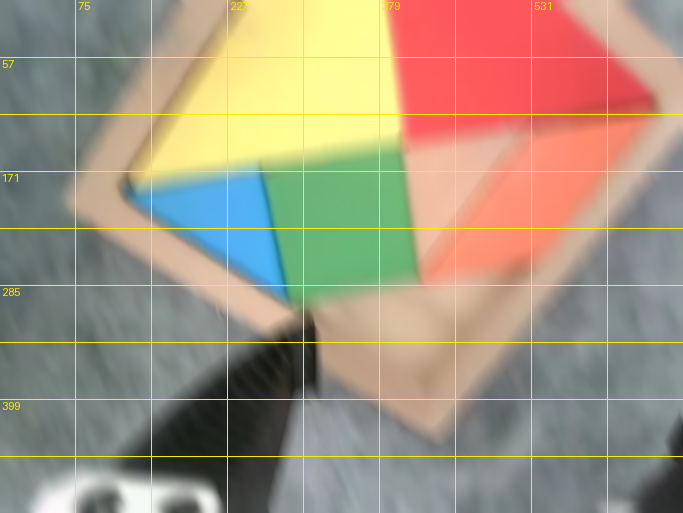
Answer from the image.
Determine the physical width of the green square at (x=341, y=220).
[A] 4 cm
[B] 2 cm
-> [A] 4 cm
